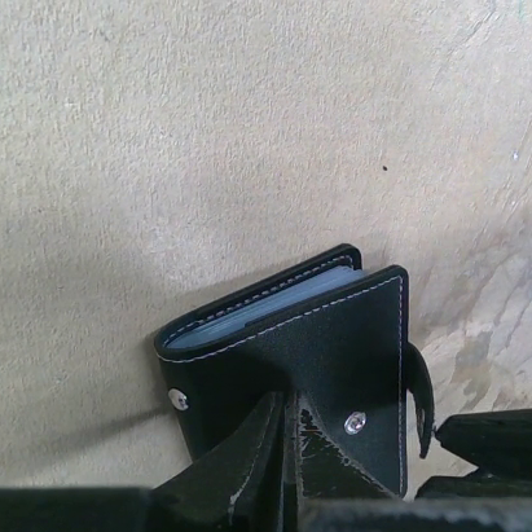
1. From the jaws, how far left or right is the card holder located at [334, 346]?
Right 0.015 metres.
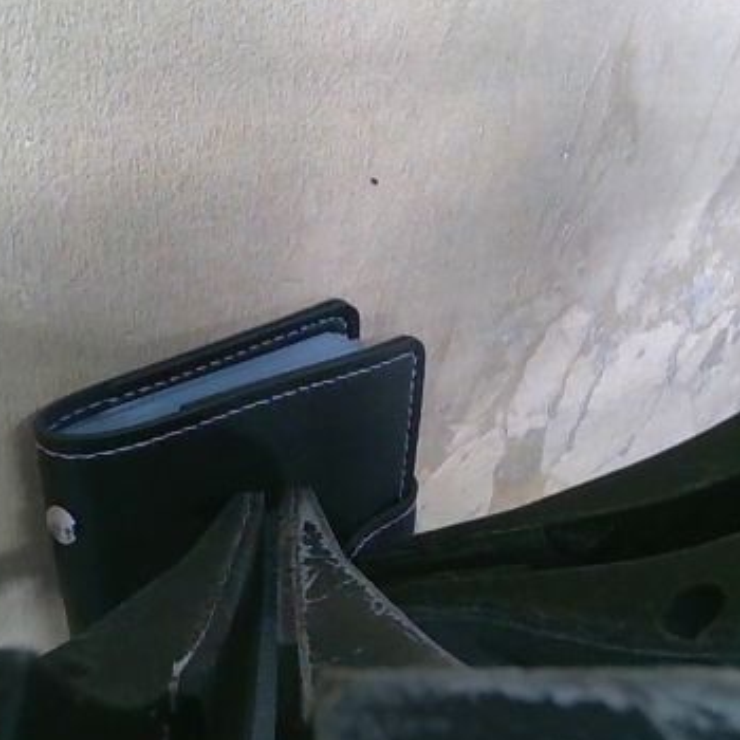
2. From the jaws, how far left or right is the card holder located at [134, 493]?
Left 0.021 metres.
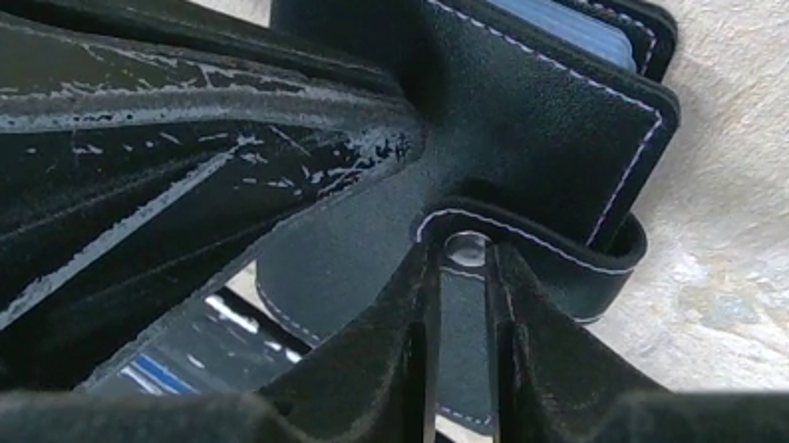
3. From the jaws, how far left or right is the card holder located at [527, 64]?
Right 0.011 metres.
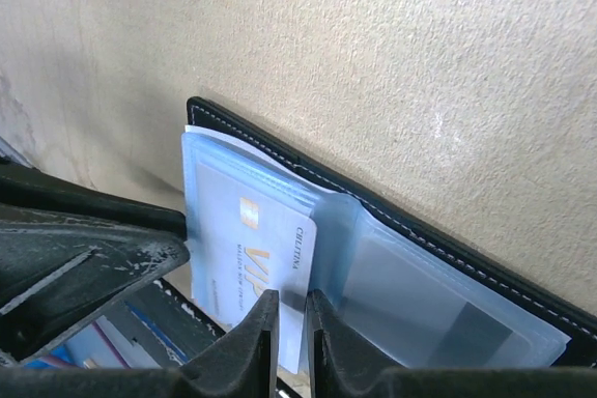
4. From the jaws, how far left or right is the card holder located at [590, 341]?
Right 0.072 metres.
